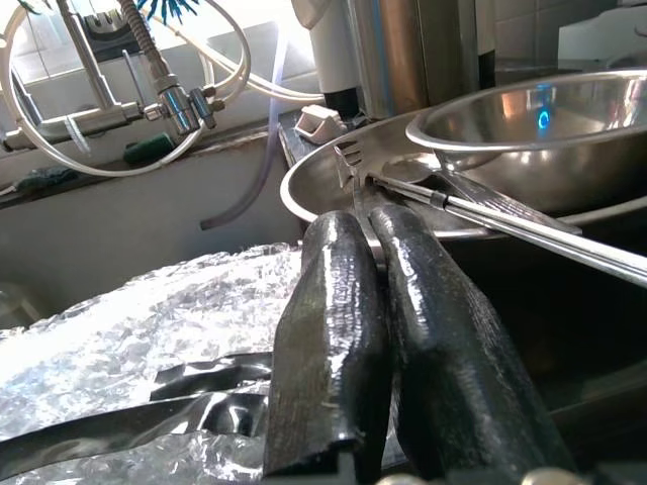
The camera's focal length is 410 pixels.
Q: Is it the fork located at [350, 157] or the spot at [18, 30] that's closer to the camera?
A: The nearer one is the fork located at [350, 157].
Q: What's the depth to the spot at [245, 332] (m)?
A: Its depth is about 0.120 m.
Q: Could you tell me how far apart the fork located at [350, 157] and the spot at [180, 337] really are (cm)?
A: Estimated: 15.7 cm.
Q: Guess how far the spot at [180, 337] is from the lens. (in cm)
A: Estimated at 12.1 cm.
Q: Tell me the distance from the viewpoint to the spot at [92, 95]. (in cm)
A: I'd say 54.2 cm.
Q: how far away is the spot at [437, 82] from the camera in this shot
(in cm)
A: Roughly 33.9 cm.
